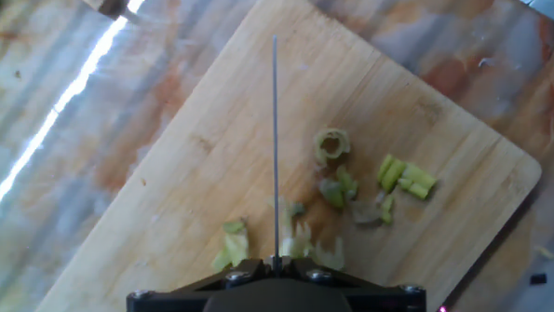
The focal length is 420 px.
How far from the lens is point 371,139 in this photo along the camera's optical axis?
29.8 cm

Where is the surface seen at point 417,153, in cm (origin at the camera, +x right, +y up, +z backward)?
(9.9, 0.2, -29.5)

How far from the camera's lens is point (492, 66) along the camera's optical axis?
1.000 ft

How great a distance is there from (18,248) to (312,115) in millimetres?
261

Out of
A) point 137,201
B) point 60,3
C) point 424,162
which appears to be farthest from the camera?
point 60,3

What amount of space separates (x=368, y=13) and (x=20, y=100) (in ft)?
0.943

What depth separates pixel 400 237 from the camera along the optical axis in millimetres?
296

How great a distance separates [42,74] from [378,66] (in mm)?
267

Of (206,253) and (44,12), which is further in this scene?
(44,12)

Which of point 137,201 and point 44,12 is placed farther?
point 44,12

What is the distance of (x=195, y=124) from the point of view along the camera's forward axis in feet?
1.027

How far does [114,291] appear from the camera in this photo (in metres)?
0.319

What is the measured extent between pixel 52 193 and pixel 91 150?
0.155ft

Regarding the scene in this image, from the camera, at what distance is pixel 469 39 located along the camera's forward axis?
306 mm

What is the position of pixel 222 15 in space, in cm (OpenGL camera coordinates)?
(-4.2, 11.0, -32.9)

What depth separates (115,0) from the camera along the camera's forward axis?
1.101 feet

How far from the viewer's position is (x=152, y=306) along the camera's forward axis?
112 millimetres

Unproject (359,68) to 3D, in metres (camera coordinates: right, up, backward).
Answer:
(0.059, 0.063, -0.299)

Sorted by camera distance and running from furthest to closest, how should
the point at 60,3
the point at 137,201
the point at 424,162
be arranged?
the point at 60,3
the point at 137,201
the point at 424,162

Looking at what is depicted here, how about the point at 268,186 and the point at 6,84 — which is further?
the point at 6,84

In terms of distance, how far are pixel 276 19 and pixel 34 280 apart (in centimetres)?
28.1

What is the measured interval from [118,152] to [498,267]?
0.985 ft

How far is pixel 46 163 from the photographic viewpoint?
0.345m
